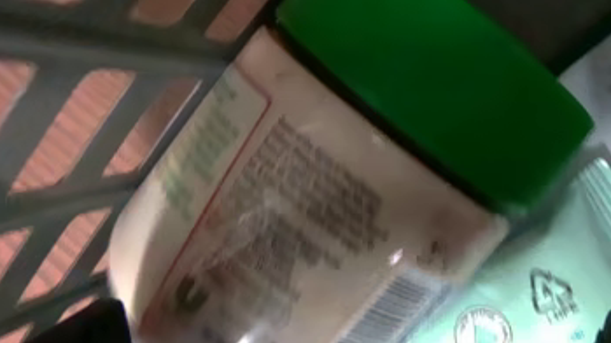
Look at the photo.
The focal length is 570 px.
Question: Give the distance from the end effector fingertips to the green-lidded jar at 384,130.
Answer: 3.5 cm

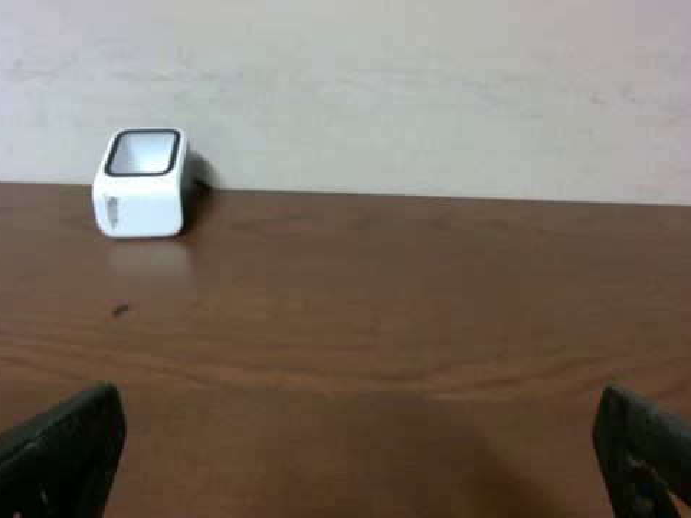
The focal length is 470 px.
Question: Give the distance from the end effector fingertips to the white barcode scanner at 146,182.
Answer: 44.7 cm

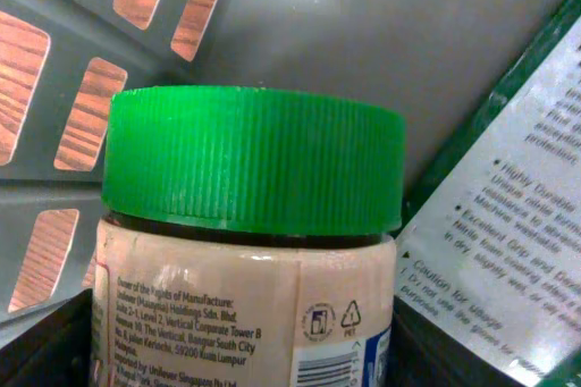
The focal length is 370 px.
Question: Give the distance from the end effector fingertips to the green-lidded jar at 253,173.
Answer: 5.0 cm

